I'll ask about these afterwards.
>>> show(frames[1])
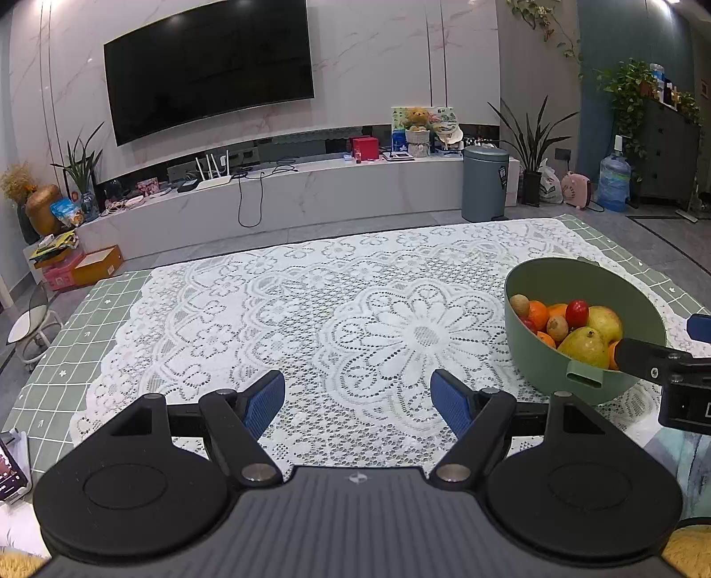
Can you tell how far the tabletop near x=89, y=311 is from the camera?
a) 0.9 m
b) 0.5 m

b

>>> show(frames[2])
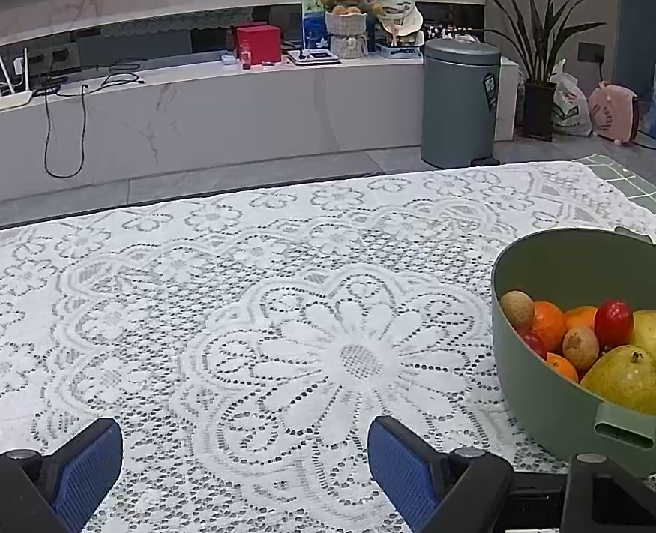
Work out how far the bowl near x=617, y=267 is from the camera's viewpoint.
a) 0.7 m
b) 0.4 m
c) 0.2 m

b

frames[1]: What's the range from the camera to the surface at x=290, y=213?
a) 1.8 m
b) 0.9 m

a

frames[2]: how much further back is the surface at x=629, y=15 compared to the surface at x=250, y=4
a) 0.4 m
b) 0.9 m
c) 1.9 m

a

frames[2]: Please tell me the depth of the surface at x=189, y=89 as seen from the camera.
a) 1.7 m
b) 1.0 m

a

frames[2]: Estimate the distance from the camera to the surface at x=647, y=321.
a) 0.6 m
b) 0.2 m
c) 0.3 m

c

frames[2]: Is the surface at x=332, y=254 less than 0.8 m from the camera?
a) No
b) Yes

b

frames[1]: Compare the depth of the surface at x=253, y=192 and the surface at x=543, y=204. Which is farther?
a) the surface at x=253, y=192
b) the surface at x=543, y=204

b

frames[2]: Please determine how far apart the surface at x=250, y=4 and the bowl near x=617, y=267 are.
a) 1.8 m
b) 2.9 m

a

